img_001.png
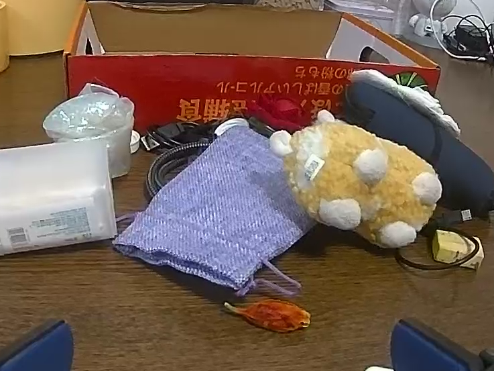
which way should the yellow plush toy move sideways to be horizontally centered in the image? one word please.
left
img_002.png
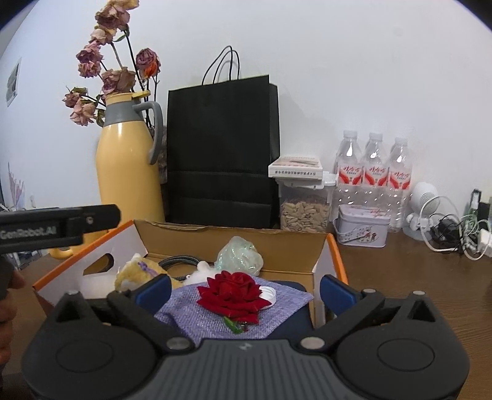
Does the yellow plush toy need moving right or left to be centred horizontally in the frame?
right
